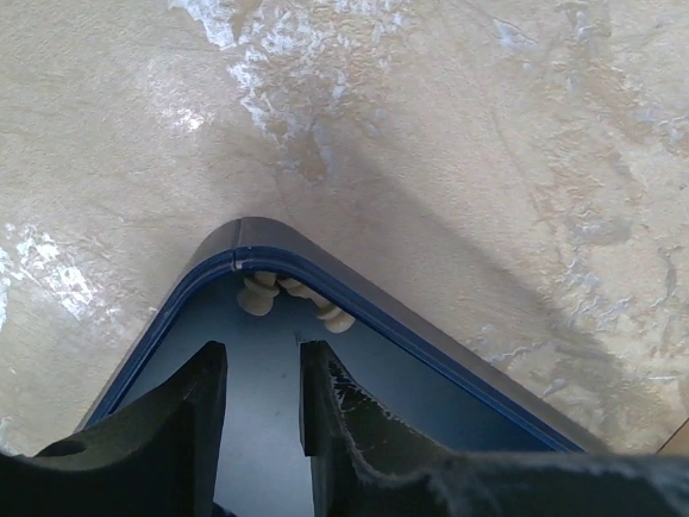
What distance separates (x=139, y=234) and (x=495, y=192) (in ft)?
0.385

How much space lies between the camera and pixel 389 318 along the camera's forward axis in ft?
0.395

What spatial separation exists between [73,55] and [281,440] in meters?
0.141

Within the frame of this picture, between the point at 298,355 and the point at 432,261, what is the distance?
2.19 inches

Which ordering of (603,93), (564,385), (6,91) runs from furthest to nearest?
(564,385) > (603,93) > (6,91)

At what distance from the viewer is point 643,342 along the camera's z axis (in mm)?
198

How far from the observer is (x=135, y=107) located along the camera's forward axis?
15.0cm

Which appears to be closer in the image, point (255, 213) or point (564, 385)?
point (255, 213)

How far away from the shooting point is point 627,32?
6.81 inches

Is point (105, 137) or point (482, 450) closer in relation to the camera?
point (105, 137)

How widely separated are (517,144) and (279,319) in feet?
0.319

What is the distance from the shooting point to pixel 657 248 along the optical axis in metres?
0.191

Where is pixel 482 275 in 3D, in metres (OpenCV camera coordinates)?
(0.047, 0.006, 0.182)

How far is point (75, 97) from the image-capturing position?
146 millimetres

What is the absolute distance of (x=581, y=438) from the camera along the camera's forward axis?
0.190 m

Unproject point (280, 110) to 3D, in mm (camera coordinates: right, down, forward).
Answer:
(-20, -46, 158)

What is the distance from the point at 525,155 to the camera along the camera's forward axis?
6.90 inches

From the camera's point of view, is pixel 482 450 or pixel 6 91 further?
pixel 482 450

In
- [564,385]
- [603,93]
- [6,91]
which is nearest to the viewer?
[6,91]

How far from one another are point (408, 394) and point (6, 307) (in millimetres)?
138

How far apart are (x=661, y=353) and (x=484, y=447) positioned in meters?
0.075

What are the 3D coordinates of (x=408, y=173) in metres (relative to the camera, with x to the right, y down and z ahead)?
(0.020, -0.028, 0.169)

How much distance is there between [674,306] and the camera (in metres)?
0.197
